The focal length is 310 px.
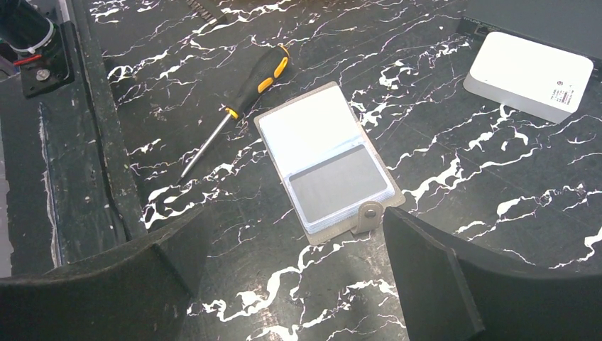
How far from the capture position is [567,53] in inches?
12.36

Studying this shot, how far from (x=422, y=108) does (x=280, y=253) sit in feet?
0.719

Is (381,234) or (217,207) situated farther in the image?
(217,207)

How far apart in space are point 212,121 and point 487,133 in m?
0.306

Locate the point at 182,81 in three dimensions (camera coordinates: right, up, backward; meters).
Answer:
(-0.156, 0.120, -0.400)

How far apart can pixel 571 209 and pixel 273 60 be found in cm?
33.6

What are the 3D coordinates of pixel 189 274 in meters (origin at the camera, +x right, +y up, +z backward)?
(-0.043, -0.039, -0.118)

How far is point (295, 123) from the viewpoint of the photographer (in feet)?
1.080

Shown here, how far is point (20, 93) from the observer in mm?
432

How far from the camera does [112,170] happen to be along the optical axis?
0.368 meters

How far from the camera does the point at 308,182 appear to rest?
0.311m

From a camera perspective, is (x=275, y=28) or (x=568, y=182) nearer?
(x=568, y=182)

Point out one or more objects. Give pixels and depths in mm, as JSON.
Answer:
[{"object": "white square box", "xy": [529, 75], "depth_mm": 313}, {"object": "card holder", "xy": [323, 160], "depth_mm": 320}, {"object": "pale blue credit card", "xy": [309, 131], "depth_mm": 327}]

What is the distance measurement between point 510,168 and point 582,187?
0.063 m

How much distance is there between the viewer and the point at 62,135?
397 mm

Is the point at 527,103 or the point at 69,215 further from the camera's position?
the point at 69,215

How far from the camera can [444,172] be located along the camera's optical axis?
1.019 feet

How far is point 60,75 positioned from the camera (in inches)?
16.90
